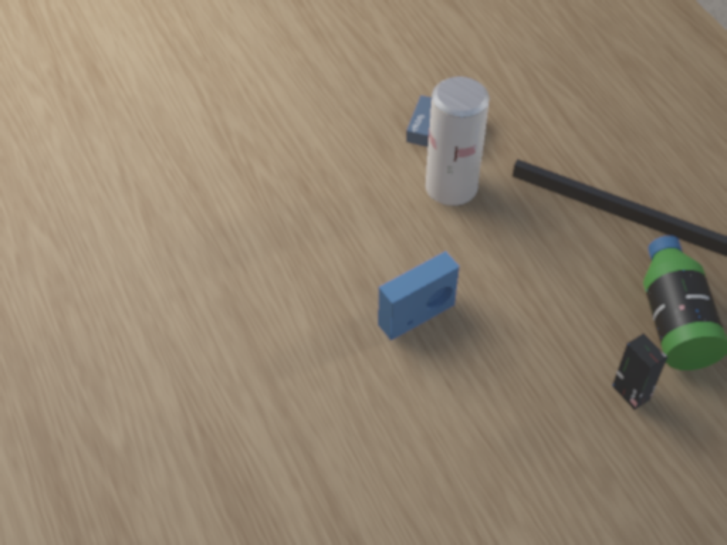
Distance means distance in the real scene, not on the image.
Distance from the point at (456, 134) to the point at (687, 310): 0.26 m
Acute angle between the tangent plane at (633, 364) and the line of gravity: 0°
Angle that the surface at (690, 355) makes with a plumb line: 0°
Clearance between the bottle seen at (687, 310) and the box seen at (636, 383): 0.03 m
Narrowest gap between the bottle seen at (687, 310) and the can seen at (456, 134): 0.18 m
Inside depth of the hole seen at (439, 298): 0.01 m
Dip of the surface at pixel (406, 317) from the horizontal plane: 89°
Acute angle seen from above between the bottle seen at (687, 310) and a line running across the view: 86°
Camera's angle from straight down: 37°
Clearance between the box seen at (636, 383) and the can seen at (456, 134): 0.24 m
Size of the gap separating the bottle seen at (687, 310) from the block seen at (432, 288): 0.18 m
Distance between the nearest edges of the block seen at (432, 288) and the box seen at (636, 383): 0.16 m
